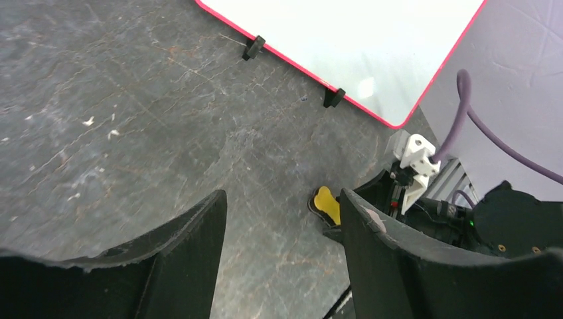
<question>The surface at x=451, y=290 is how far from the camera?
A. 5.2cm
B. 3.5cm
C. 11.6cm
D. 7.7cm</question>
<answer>A</answer>
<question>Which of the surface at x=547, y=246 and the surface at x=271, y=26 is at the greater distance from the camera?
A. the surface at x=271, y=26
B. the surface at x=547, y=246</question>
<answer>A</answer>
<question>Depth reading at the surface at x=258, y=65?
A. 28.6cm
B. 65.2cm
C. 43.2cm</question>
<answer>C</answer>
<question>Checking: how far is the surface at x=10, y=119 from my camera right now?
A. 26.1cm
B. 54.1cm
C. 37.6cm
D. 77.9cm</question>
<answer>A</answer>
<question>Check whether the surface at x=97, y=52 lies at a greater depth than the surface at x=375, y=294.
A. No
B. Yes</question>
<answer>B</answer>
